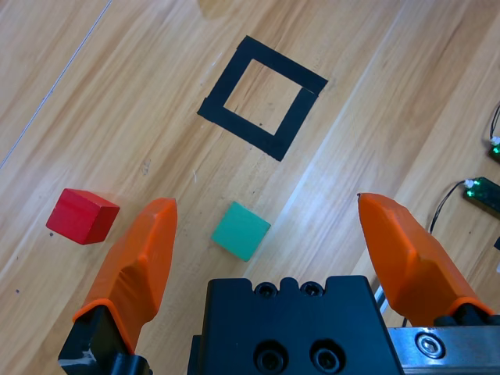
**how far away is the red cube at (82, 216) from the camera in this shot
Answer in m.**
approx. 0.279 m

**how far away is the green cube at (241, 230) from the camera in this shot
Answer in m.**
approx. 0.274 m

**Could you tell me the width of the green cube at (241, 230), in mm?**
approx. 40 mm

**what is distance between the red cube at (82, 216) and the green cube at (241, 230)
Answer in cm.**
approx. 14.6 cm

